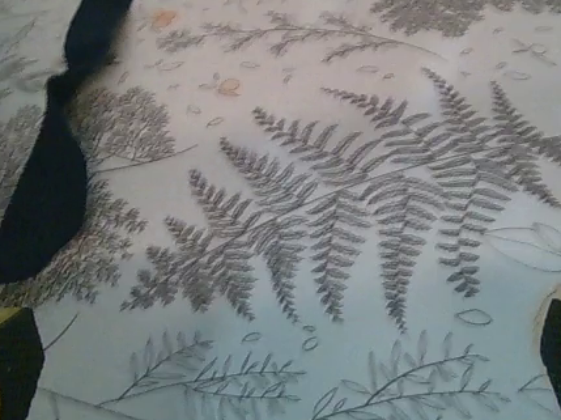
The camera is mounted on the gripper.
whats the distance to the strap from the gripper fingers
Answer in centimeters.
The strap is located 10.7 cm from the end effector's fingertips.
